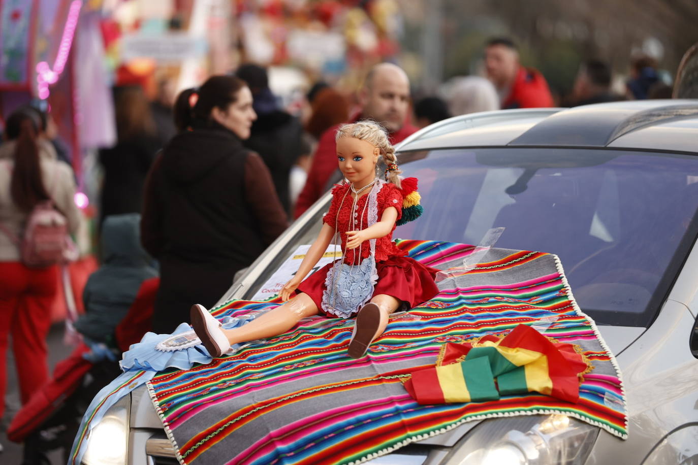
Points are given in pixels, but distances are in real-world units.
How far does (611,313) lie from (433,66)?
232 ft

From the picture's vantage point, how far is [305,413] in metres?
5.24

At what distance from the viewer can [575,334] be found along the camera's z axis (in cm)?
582

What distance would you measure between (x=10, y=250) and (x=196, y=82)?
17.7 metres

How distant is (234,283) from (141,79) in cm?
2350

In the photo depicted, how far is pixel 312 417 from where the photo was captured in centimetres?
522

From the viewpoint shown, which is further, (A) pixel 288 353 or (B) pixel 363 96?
(B) pixel 363 96

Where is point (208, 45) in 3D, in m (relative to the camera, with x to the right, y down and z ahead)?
(-2.03, -2.70, 27.95)

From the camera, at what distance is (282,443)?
5.15 metres

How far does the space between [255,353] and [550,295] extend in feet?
3.23

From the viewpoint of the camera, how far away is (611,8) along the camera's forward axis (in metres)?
67.4

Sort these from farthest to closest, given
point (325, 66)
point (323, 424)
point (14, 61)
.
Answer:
point (325, 66), point (14, 61), point (323, 424)

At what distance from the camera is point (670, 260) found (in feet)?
20.4

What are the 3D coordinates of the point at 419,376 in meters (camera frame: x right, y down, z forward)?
(0.20, 0.40, 5.37)

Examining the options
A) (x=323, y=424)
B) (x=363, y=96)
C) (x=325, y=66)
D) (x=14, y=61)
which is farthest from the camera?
(x=325, y=66)

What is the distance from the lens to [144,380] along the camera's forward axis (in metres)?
6.00

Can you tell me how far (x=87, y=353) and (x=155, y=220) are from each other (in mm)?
926

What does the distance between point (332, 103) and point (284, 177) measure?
1.26 metres

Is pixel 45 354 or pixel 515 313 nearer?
pixel 515 313

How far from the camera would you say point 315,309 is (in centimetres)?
654

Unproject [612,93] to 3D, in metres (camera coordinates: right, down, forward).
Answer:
(2.44, -1.29, 17.94)

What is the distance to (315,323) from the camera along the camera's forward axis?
6484 mm

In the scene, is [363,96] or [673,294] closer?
[673,294]
